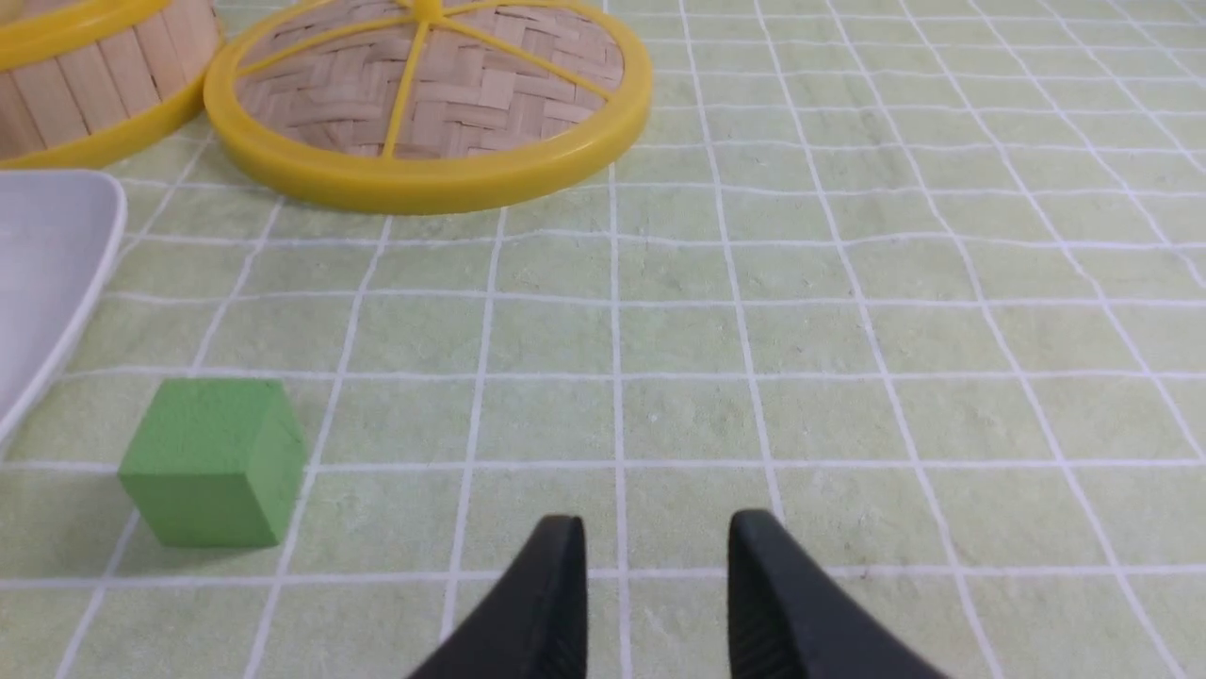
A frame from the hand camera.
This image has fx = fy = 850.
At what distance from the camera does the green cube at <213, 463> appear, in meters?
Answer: About 0.227 m
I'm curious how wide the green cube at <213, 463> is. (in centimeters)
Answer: About 5.7 cm
